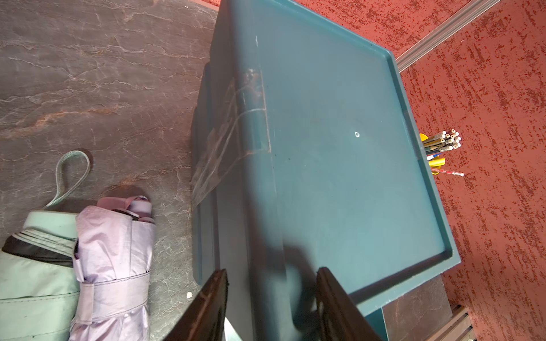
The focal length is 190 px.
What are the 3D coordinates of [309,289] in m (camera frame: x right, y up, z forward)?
(0.017, -0.053, 0.092)

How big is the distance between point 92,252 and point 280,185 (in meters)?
0.20

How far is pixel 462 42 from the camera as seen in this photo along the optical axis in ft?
1.82

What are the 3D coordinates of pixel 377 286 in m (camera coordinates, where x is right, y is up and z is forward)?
(0.062, -0.065, 0.116)

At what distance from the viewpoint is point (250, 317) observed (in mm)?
84

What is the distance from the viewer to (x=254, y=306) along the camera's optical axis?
0.267 feet

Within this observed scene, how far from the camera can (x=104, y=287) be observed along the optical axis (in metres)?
0.18

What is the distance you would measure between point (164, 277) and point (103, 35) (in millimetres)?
344

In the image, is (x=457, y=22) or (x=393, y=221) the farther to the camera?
(x=457, y=22)

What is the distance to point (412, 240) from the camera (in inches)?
5.86

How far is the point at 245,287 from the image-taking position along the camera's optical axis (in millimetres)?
89

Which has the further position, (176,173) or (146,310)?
(176,173)

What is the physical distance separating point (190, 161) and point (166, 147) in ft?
0.13

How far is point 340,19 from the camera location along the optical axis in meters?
0.51

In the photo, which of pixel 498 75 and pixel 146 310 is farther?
pixel 498 75

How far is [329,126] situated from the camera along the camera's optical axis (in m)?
0.14

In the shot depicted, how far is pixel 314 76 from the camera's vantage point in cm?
14.2

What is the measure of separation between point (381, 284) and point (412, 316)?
0.48m

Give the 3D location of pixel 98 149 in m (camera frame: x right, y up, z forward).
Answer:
(-0.227, 0.025, 0.248)

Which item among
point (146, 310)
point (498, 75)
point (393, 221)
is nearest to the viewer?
point (393, 221)

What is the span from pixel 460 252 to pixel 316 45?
721mm

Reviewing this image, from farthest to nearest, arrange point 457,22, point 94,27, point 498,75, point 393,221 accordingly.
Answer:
point 457,22
point 498,75
point 94,27
point 393,221

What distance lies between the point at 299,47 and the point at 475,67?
2.255 ft
